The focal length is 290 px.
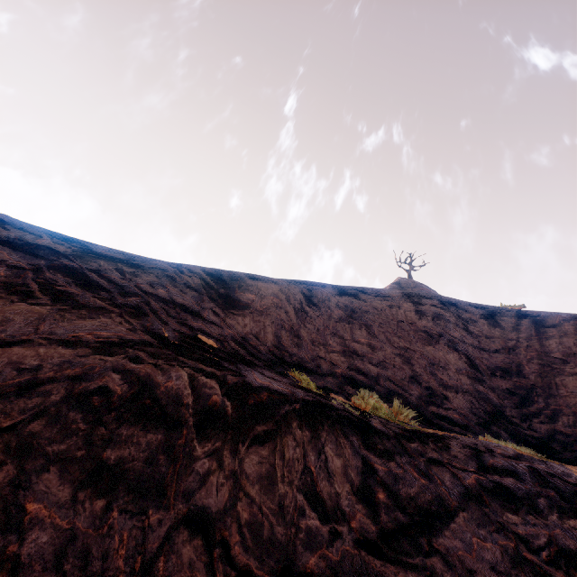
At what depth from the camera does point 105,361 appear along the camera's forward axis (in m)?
3.00

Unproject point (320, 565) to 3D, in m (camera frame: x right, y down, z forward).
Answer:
(0.26, 2.27, 2.36)

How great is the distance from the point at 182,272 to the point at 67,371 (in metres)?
4.52

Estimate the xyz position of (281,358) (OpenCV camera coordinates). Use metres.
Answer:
(-0.15, 1.56, 6.46)

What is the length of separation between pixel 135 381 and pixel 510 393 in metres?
10.2

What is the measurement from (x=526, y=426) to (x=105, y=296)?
1018 cm

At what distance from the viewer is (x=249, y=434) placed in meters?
2.99

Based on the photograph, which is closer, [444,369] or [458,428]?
[458,428]

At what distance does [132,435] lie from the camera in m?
2.43

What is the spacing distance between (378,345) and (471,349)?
375cm

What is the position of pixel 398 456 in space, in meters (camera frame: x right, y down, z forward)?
(1.45, 2.21, 3.79)

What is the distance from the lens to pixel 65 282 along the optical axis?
14.0 ft

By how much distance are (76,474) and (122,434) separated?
374mm

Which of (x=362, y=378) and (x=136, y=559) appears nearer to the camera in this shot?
(x=136, y=559)

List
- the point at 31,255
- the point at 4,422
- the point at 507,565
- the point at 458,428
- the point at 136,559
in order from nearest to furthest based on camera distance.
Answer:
the point at 136,559 < the point at 4,422 < the point at 507,565 < the point at 31,255 < the point at 458,428

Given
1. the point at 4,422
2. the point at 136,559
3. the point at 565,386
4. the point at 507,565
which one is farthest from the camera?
the point at 565,386

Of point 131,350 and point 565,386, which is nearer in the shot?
point 131,350

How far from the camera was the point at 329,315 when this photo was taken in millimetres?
9156

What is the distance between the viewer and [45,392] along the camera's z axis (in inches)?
97.2

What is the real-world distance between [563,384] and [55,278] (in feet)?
41.3

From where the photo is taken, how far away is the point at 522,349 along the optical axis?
994 cm

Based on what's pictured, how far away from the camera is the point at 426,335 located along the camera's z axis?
9688 mm

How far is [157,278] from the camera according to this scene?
20.2ft
